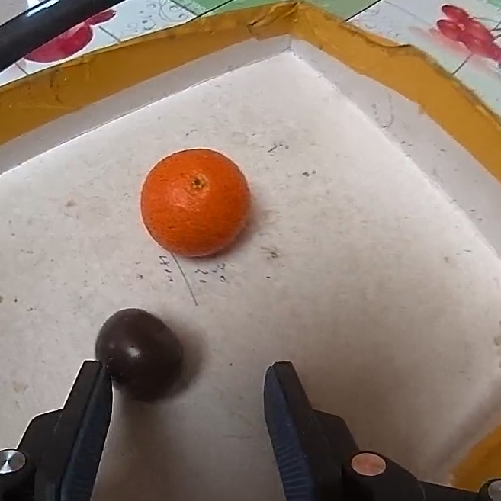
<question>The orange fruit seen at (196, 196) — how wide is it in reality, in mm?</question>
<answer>About 34 mm.</answer>
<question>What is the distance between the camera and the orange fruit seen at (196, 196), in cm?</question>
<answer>About 13.9 cm.</answer>
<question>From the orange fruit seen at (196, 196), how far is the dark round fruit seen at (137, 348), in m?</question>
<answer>About 0.048 m.</answer>
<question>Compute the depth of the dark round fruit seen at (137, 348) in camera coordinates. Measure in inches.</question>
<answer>About 4.9 in.</answer>
